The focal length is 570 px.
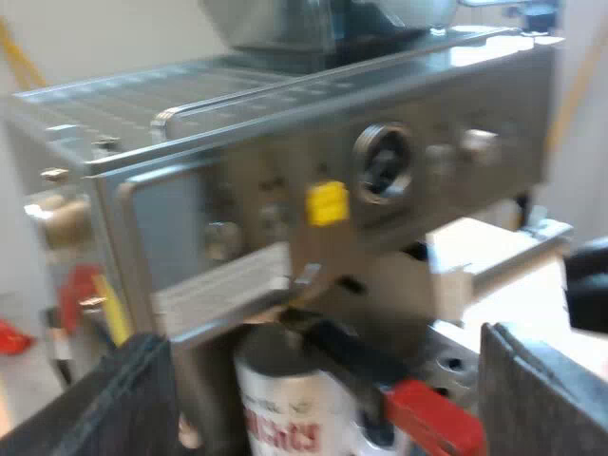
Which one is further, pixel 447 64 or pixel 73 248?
pixel 447 64

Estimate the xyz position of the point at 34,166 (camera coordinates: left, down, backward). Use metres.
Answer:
(0.152, -0.042, -0.319)

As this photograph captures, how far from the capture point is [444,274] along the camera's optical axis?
0.615 m

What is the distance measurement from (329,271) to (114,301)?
0.375 ft

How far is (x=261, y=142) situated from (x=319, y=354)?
0.127 metres

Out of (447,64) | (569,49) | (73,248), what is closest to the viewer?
(73,248)

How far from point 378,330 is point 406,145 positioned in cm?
24.2

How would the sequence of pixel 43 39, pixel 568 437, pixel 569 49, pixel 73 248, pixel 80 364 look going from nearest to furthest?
pixel 568 437
pixel 73 248
pixel 80 364
pixel 43 39
pixel 569 49

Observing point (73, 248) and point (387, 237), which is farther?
point (387, 237)

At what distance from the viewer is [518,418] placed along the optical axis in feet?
0.326

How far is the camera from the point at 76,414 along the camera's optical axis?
0.278 feet

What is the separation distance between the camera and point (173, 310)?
10.47 inches

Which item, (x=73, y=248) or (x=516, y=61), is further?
(x=516, y=61)

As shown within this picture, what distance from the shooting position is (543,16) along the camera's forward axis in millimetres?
1065

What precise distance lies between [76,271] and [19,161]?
87 millimetres

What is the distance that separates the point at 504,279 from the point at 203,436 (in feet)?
1.497

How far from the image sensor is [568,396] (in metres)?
0.085

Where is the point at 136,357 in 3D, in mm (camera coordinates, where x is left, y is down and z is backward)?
(31, 20, -102)

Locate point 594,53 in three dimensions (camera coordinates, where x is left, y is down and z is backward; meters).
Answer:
(-0.620, -0.415, -1.274)

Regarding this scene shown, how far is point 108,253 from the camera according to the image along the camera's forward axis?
24.5 cm

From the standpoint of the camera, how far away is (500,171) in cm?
38.0

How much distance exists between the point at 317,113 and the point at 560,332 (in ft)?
1.524

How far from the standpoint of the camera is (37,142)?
11.41 inches
